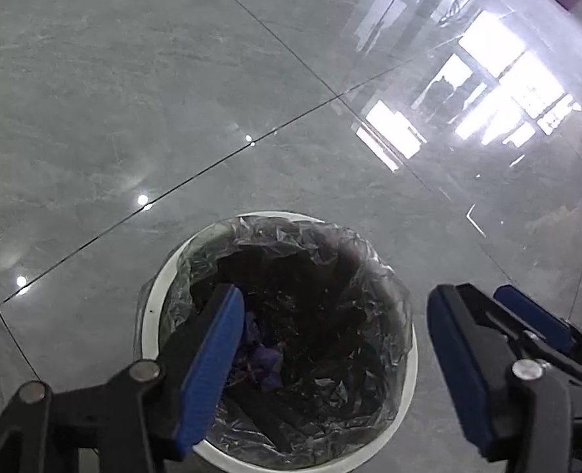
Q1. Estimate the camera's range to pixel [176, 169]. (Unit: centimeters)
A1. Around 67.1 cm.

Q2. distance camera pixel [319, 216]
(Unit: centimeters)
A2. Looks like 73.1 cm.

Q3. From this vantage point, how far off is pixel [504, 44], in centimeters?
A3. Roughly 143.0 cm from the viewpoint.

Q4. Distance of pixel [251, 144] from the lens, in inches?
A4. About 29.4 in from the camera.

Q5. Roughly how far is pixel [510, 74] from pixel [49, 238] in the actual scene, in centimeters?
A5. Straight line: 156.3 cm.

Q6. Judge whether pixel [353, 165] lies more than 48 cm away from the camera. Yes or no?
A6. yes

